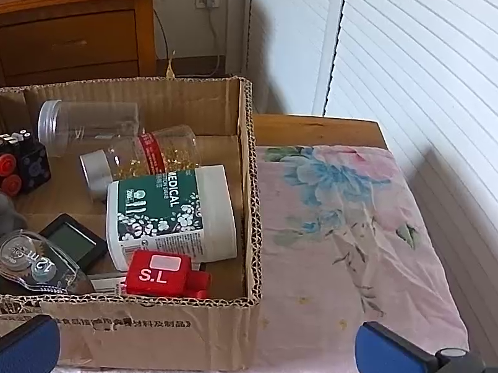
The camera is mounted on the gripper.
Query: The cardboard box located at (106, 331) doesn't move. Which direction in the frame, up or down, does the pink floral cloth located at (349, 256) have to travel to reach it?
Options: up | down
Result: down
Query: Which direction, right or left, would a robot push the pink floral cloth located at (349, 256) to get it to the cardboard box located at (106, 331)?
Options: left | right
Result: left
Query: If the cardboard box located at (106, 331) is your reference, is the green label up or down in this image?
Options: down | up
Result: up
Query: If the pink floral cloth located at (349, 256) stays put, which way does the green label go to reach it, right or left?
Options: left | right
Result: right
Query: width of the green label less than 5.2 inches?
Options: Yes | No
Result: Yes
